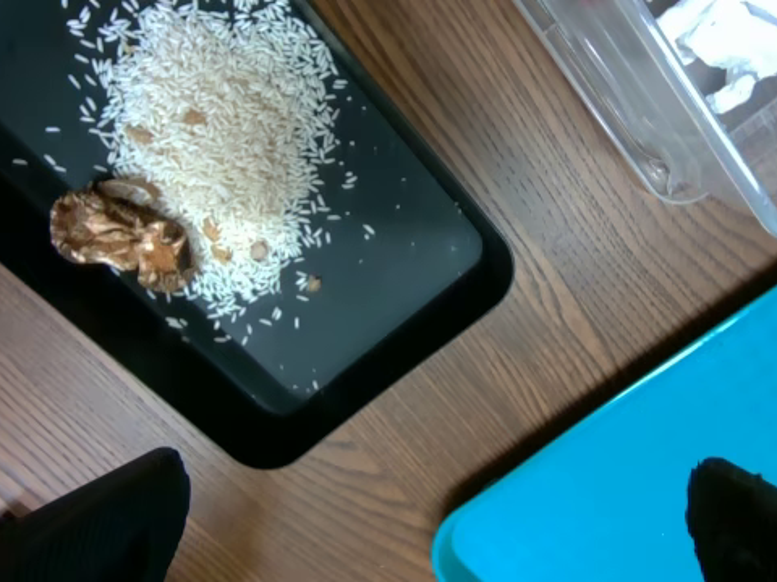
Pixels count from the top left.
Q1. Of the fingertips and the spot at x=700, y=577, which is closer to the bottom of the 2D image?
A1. The spot at x=700, y=577

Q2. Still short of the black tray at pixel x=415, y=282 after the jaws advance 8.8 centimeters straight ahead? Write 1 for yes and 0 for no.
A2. 1

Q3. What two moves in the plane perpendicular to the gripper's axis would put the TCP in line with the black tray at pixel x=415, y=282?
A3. Left 1.5 centimeters and down 5.2 centimeters

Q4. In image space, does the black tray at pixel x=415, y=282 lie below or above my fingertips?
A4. Above

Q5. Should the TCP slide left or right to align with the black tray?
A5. Left

